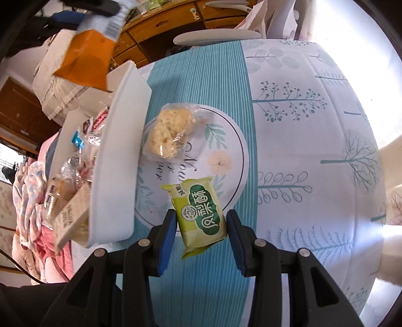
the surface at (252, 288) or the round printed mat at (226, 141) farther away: The round printed mat at (226, 141)
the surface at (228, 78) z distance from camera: 9in
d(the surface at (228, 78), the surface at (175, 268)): 12in
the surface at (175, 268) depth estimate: 7in
